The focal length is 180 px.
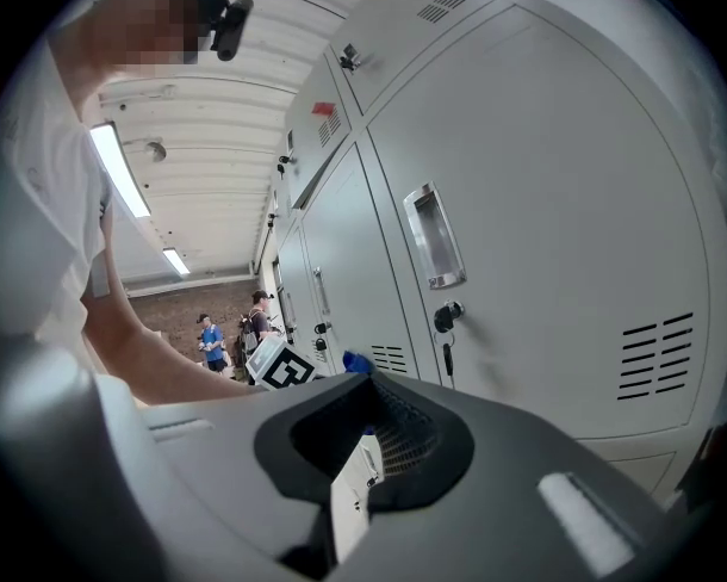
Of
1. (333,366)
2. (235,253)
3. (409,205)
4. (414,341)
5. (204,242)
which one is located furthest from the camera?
(235,253)

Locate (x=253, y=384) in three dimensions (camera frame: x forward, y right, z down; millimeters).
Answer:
(225, -161, 136)

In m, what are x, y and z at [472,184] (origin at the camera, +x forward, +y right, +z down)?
(0.128, 0.095, -0.093)

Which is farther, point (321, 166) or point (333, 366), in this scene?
point (333, 366)

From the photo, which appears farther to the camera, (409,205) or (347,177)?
(347,177)

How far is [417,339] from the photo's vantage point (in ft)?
0.676

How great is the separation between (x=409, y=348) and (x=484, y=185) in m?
0.195

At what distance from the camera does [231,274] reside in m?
3.798

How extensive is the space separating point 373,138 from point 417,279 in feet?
0.672

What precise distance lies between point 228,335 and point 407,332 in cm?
491.9

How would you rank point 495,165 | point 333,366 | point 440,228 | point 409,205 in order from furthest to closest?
point 333,366
point 409,205
point 440,228
point 495,165

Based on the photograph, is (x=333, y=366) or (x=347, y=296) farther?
(x=333, y=366)

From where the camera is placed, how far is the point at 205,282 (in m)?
3.481

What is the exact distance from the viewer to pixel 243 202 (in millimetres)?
2133

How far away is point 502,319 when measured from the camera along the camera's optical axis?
0.129 metres

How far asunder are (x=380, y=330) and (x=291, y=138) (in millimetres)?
579

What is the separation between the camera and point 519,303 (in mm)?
117

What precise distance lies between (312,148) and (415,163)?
0.294 meters

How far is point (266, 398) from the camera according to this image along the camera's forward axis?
0.225 ft

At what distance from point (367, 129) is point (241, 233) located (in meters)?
3.557

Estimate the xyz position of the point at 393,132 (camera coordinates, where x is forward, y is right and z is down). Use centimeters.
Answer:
(17.8, 3.6, -19.7)

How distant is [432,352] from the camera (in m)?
0.192

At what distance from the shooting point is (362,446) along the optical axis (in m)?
0.386
